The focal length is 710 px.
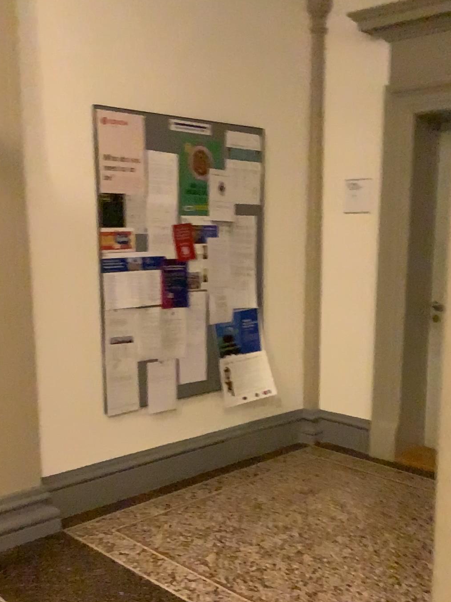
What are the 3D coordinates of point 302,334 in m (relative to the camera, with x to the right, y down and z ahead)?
(0.53, 0.23, 4.88)

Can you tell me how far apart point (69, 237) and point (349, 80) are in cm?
213

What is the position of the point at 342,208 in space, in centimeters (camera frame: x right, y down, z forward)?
(78, -61, 471)

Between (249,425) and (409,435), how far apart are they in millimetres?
1045

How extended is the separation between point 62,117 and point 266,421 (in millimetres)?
2303

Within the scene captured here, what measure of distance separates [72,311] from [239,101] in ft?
5.60

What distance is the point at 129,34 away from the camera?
3.84 metres

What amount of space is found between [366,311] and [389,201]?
709mm

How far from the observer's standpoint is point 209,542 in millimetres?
3321

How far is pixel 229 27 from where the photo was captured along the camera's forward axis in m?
4.33

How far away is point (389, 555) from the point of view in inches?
125

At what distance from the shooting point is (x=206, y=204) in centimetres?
427

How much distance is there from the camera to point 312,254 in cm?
487

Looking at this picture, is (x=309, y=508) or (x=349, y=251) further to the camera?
(x=349, y=251)

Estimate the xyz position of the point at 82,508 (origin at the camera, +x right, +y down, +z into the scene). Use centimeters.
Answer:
(-75, 109, 372)

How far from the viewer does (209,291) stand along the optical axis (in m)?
4.34

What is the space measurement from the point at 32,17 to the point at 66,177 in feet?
2.44

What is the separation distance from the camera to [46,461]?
3.63 m

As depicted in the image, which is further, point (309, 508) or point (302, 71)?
point (302, 71)

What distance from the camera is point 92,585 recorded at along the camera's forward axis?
2.93 meters
